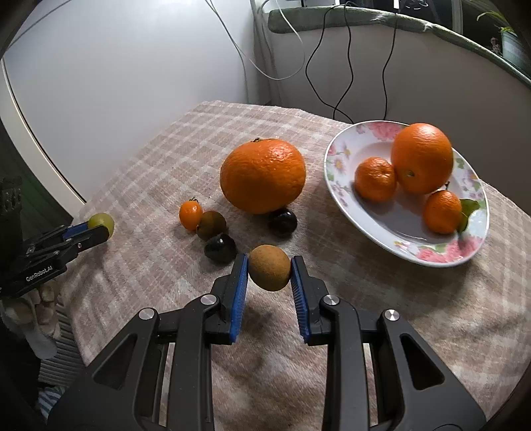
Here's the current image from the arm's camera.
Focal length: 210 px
(1) The big orange at x=262, y=175 is the target. Which way does the floral plate at x=395, y=225 have to move in the image to reach it, right or left? Format: JSON
Solution: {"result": "left"}
(2) Getting the small orange tomato at x=190, y=213 to the floral plate at x=395, y=225 means moving it which way on screen, right or left? Format: JSON
Solution: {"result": "right"}
(3) To bring the big orange at x=262, y=175 over to the dark fruit at x=220, y=249, does the robot need to move it down or up in the image? Format: JSON
Solution: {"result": "down"}
(4) Toward the floral plate at x=395, y=225: must the dark fruit at x=220, y=249 shift left or right in the frame? Format: JSON
Solution: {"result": "right"}
(5) Is the big orange at x=262, y=175 less than 0.2 metres wide? Format: JSON
Solution: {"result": true}
